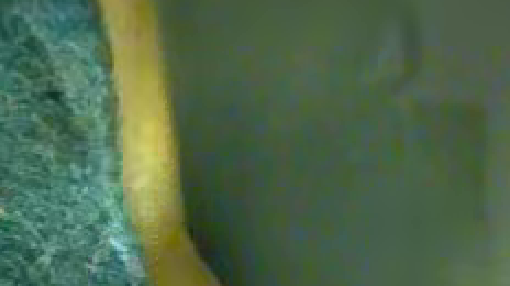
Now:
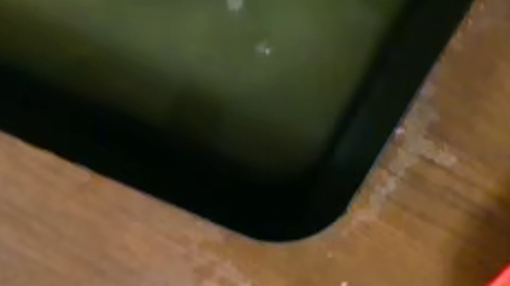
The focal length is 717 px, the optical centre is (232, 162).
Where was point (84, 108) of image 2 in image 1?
out of view
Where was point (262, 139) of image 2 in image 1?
out of view
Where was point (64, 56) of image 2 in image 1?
out of view
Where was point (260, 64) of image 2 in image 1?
out of view
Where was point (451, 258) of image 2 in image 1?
out of view
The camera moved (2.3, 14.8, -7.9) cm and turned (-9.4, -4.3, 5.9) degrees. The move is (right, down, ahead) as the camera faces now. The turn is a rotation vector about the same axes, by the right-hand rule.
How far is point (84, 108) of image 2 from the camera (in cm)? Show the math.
Match in image 1: out of view, so can't triangulate
Depth ≈ 26.1 cm
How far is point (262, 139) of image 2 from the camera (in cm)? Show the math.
Match in image 1: out of view, so can't triangulate
Depth ≈ 26.4 cm
